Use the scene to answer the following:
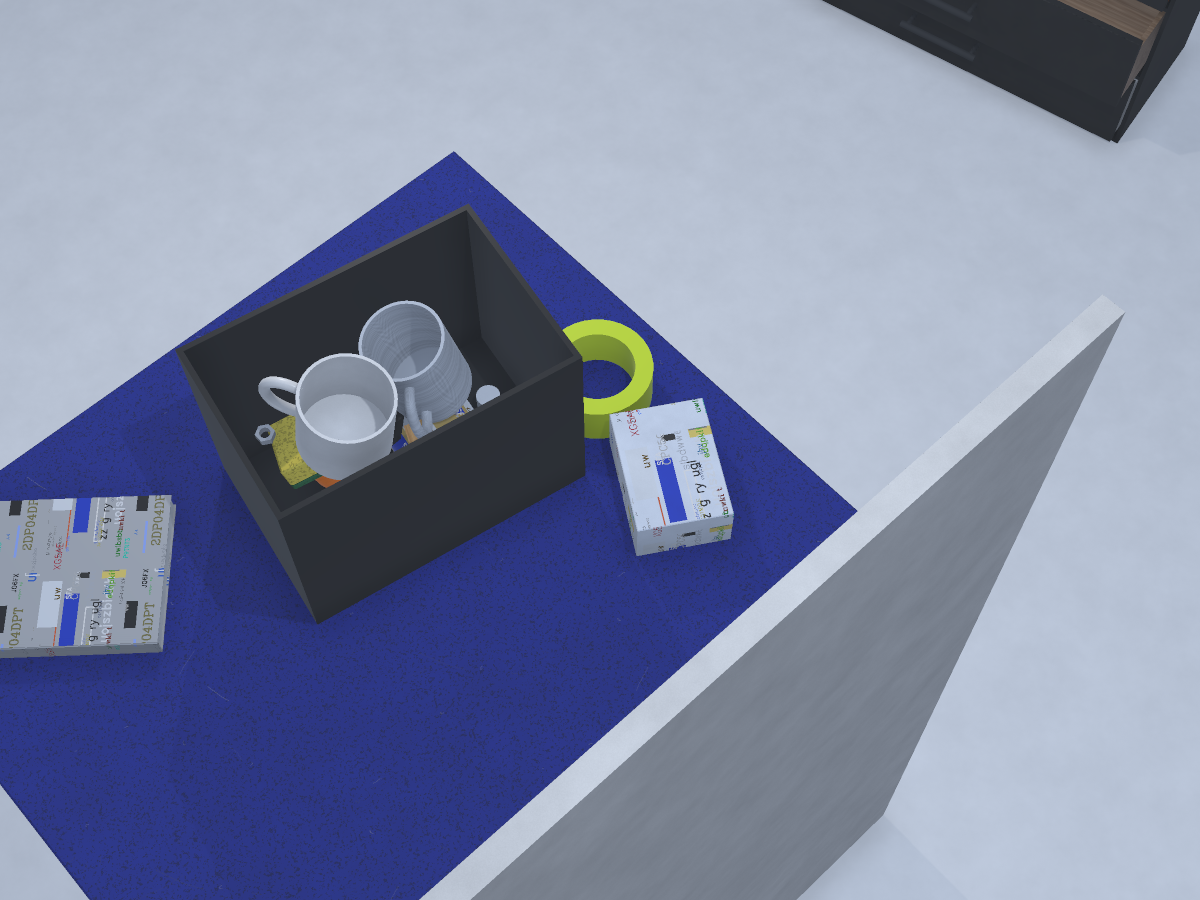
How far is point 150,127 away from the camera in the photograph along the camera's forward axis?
2744 mm

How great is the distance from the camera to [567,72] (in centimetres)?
279.7

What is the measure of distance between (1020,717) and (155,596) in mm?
1199

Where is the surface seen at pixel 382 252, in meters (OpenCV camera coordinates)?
(-0.199, -0.181, 1.542)

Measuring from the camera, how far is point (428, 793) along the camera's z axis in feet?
4.988

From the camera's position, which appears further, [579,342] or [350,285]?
[579,342]

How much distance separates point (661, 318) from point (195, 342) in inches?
45.72

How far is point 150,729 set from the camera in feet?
5.088

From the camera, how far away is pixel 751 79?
2788mm

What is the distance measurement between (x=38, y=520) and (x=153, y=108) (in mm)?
1307

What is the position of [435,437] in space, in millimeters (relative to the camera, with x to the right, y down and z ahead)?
(-141, -11, 1449)

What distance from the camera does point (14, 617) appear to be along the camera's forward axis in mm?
1582

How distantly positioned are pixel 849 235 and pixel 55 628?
58.06 inches

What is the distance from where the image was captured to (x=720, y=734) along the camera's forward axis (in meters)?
1.150

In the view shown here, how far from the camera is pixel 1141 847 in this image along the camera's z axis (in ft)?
7.095

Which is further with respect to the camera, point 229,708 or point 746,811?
point 229,708

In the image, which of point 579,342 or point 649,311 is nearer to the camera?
point 579,342
